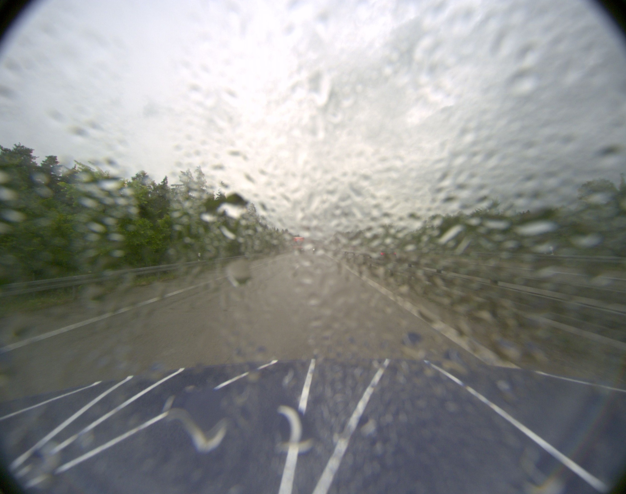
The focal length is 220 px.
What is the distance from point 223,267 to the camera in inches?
792

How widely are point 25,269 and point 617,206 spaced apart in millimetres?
31147

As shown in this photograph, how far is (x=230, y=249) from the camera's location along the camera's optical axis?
29423 mm

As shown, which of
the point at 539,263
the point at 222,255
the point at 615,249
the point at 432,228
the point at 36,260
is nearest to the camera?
the point at 36,260

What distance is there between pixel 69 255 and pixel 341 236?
1392 centimetres

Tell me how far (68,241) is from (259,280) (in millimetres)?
8727

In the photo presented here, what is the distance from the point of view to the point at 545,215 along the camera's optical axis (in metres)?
19.0

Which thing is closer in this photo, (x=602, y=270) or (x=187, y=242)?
(x=602, y=270)

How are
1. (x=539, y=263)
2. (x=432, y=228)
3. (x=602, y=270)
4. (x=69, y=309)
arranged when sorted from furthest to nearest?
1. (x=432, y=228)
2. (x=539, y=263)
3. (x=602, y=270)
4. (x=69, y=309)

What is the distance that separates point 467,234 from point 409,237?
1596 centimetres

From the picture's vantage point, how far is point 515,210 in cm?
2130

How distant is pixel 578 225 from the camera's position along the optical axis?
48.9 feet

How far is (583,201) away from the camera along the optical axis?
15256 mm

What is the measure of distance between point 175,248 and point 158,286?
833cm

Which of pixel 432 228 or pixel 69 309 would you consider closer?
pixel 69 309

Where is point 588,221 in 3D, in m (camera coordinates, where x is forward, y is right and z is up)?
(14.48, 18.05, 1.84)

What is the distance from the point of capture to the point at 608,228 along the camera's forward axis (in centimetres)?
1368

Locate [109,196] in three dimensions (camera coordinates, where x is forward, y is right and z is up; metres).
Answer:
(11.93, -11.14, 2.84)

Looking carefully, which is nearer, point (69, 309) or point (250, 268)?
point (69, 309)

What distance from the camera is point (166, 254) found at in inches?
639

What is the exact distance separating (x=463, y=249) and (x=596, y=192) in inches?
551

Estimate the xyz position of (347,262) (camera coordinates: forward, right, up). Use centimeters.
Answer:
(2087, 313, -123)

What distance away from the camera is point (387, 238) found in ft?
193
